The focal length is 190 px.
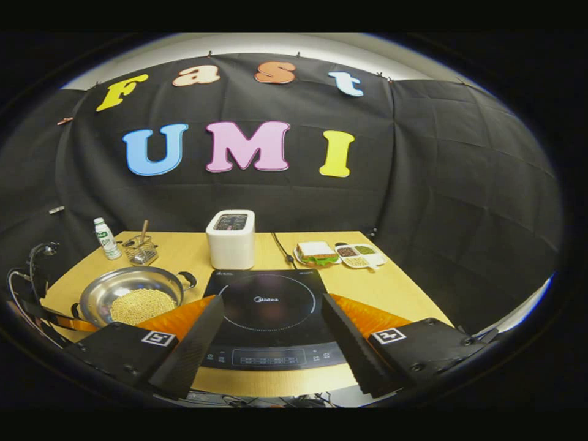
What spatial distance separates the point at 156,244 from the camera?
0.60 m

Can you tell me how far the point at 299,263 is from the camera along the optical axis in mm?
549

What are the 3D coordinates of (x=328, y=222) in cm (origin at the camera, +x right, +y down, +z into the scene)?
(17.5, 1.0, 92.9)

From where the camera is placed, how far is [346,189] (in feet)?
2.86

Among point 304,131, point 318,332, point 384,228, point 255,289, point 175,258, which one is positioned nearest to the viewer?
point 318,332

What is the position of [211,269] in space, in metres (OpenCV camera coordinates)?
(-0.245, 0.165, 0.496)

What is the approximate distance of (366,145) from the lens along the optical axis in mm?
798

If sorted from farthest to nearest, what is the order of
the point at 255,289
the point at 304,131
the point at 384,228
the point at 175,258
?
1. the point at 384,228
2. the point at 304,131
3. the point at 175,258
4. the point at 255,289

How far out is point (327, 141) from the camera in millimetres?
758

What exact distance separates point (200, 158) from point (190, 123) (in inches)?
8.40

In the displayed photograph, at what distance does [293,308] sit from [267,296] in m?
0.07

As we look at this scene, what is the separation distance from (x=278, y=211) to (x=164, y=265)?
555 millimetres

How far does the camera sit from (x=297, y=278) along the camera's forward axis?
0.44 meters

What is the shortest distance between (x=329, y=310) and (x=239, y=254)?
391mm

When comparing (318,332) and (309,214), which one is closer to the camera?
(318,332)

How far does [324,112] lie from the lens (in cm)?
69.5

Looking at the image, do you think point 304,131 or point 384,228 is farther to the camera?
point 384,228

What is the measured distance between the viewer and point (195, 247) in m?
0.63

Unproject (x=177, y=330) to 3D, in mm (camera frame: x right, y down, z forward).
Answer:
(-62, 68, 68)

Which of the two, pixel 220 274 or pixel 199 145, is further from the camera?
pixel 199 145

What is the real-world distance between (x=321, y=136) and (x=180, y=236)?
808 millimetres

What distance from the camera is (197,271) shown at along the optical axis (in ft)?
1.57

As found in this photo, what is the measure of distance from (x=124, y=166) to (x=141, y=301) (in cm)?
80.7
